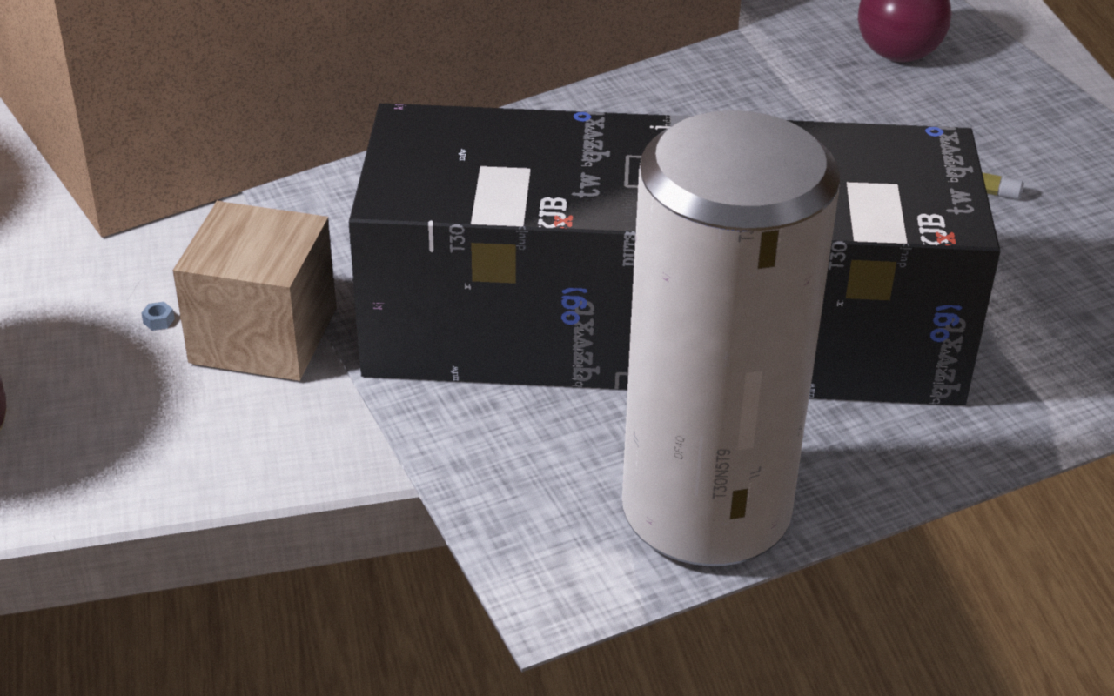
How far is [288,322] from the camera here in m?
0.568

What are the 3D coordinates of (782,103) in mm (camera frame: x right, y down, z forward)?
(95, -103, 723)

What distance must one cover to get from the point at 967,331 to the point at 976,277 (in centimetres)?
2.2

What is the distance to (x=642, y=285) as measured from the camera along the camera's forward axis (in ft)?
1.537

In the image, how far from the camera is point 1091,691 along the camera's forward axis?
1465mm

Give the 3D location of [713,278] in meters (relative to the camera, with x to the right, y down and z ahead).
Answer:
(0.041, -0.018, 0.447)

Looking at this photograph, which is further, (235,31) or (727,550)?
(235,31)

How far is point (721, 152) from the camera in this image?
0.454 m

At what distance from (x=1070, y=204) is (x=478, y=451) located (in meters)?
0.267

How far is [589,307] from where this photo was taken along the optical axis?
22.04 inches

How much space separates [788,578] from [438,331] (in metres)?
1.044

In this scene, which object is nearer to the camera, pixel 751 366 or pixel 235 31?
pixel 751 366

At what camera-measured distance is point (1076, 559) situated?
5.189ft

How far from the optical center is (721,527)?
19.91 inches

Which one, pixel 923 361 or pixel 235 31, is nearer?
pixel 923 361

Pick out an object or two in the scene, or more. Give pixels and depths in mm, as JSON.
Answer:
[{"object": "can", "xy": [724, 331], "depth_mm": 457}, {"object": "box", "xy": [552, 251], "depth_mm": 546}]

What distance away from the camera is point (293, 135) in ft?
2.190

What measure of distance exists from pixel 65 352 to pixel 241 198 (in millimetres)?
105
